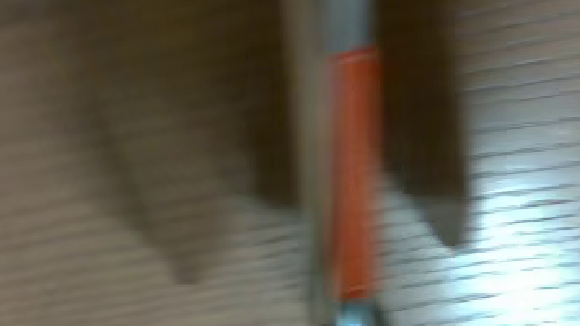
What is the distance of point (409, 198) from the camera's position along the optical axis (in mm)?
104

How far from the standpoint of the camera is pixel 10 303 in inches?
5.03

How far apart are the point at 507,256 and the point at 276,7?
0.225 ft

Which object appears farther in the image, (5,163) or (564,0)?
(5,163)

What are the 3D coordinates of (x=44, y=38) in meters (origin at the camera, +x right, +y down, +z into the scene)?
(-0.042, -0.022, 0.098)

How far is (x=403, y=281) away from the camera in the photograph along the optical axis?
11.3cm

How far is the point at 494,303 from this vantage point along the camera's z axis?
0.370 feet

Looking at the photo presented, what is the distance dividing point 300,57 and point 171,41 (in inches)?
0.89

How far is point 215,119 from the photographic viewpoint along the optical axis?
0.10 m

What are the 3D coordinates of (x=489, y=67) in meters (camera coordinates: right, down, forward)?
(0.035, -0.017, 0.091)

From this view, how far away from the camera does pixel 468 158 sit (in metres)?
0.10

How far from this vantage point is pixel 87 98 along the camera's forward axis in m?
0.10

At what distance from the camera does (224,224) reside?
0.11 meters

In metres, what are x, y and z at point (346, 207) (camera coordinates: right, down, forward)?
(0.011, 0.009, 0.103)

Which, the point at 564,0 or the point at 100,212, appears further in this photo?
the point at 100,212

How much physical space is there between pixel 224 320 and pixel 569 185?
81 mm

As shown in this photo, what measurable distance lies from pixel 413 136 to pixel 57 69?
0.07 m

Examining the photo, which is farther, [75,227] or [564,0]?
[75,227]

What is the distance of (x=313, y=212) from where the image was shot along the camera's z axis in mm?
108

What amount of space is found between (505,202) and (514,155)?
0.01 m
